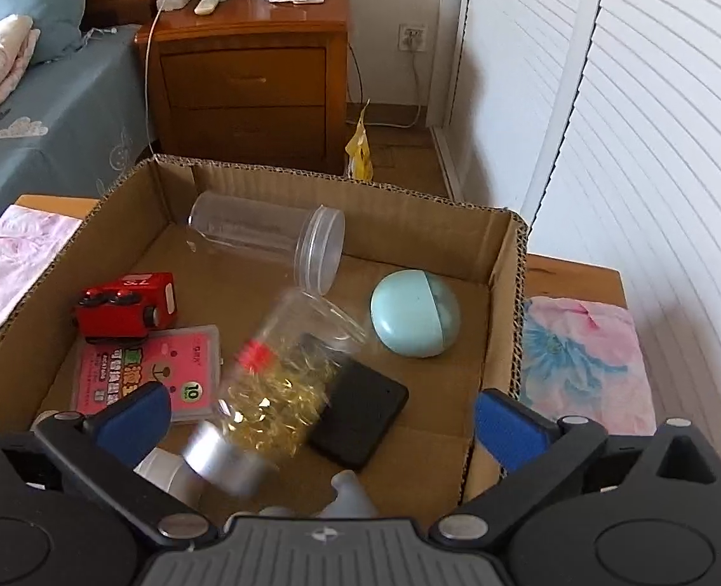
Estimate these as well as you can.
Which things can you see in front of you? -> I can see a cardboard box holding a red toy vehicle, a pink flat case, clear containers, a black flat object and a pale teal rounded object, with a wooden nightstand and part of a bed behind it.
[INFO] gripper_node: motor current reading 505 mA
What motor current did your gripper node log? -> 505 mA
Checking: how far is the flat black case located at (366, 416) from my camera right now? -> Its depth is about 23 cm.
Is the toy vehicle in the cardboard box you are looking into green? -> No, the toy vehicle in the box is red.
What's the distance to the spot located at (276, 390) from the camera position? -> About 20 cm.
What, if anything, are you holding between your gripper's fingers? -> Nothing, the fingers are wide open
